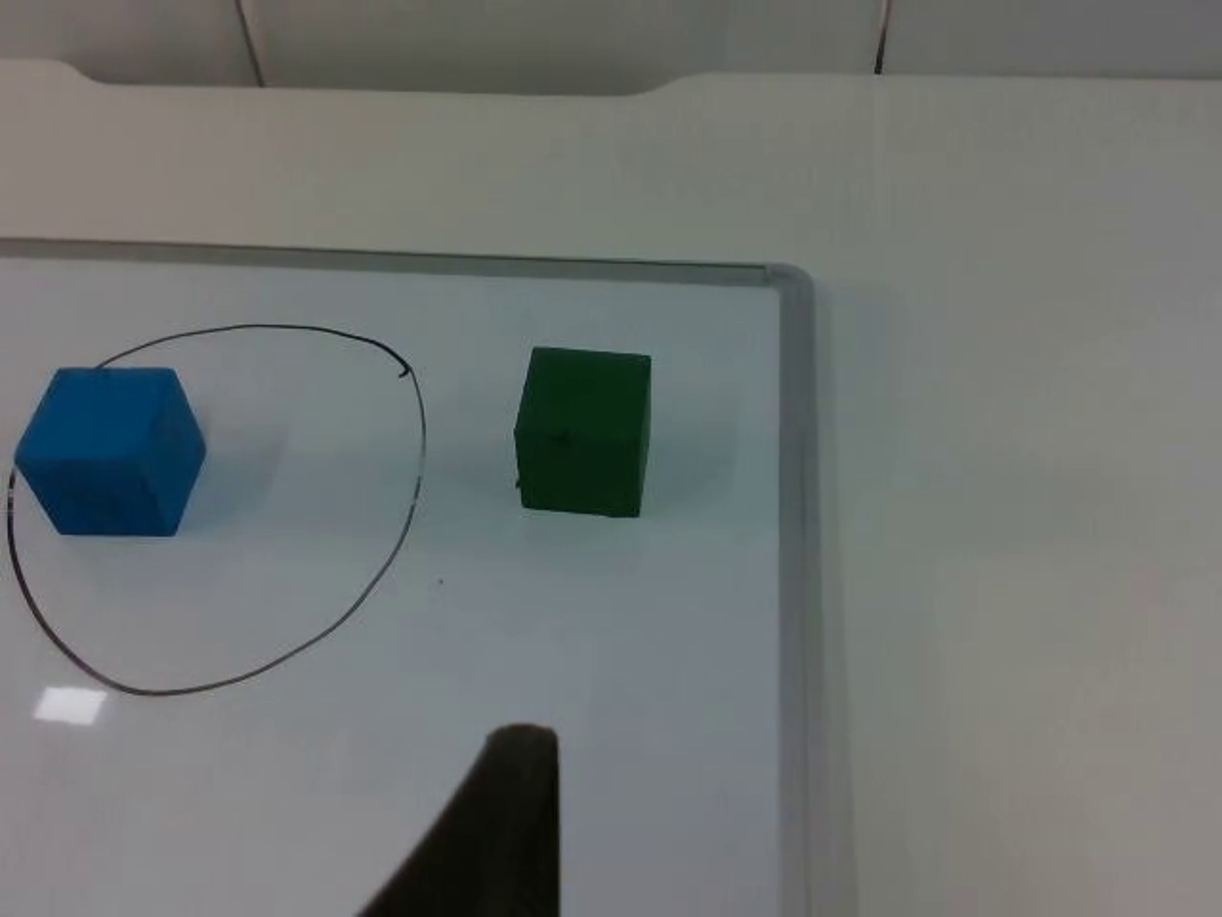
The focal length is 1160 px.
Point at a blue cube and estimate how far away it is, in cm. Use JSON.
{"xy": [107, 453], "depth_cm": 44.9}
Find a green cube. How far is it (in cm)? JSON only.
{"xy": [583, 430], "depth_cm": 44.9}
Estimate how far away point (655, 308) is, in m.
0.57
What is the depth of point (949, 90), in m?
0.70
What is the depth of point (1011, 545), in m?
0.47
